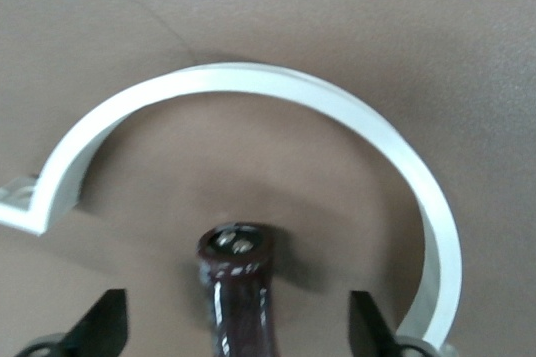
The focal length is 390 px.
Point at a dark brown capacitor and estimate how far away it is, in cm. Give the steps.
Pixel: (235, 252)
Edges: (209, 306), (271, 303)
Span in pixels = sqrt((271 - 209)^2 + (306 - 303)^2) = 62 px
Physical span ≈ 2.4 cm
Depth = focal length * physical span / span in pixels = 390 * 2.4 / 62 = 15.1 cm
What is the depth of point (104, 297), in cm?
14.1
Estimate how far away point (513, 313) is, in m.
0.162
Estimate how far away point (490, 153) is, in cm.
14.0
